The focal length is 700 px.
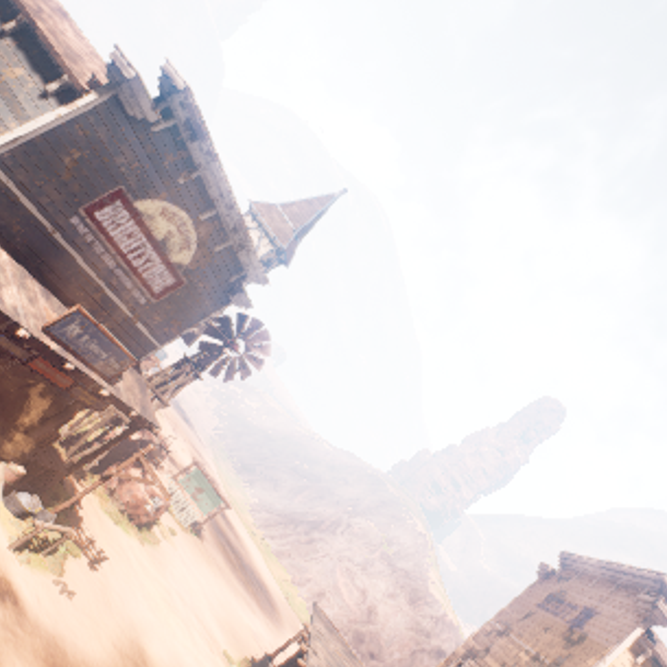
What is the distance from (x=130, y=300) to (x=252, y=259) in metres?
3.59

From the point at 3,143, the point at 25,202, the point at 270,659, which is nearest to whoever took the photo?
the point at 3,143

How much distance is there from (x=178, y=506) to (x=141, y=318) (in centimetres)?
2094

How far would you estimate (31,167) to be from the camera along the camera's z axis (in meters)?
14.7

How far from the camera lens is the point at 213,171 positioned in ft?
56.6

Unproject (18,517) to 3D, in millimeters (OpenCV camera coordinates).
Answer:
(-7795, 4678, 19319)

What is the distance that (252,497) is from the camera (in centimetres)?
7341

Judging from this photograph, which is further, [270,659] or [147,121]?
[270,659]

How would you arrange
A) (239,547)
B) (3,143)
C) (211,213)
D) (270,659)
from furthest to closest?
(239,547), (270,659), (211,213), (3,143)

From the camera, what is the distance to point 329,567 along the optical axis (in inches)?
2484

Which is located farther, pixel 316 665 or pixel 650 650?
pixel 316 665

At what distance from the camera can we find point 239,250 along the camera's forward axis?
68.6 ft

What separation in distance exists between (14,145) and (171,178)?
12.2ft

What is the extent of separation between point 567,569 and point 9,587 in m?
18.7

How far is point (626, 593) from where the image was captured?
19.9 m

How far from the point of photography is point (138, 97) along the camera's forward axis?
14.3 m

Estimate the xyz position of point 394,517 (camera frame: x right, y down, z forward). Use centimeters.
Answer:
(727, 2048, 7783)

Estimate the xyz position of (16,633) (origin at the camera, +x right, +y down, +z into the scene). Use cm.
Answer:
(-630, 612, 1549)

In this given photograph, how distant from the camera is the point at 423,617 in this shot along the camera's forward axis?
6092 cm

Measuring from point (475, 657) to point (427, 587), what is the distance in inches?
1654

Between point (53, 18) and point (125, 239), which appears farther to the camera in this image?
point (125, 239)

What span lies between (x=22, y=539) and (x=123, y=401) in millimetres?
3907

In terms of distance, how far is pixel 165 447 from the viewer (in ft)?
125
